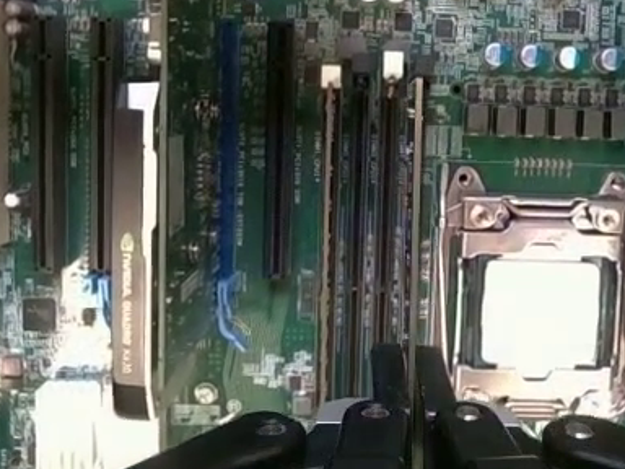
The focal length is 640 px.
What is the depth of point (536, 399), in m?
0.23
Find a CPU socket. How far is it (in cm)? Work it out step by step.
Position in the image: (539, 274)
Opposite edges: (538, 199), (538, 419)
Size in pixels = 419 - 199 = 220 px
Physical size ~ 8.2 cm
Depth = focal length * physical size / size in pixels = 640 * 8.2 / 220 = 23.9 cm
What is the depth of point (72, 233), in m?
0.23
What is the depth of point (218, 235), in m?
0.22
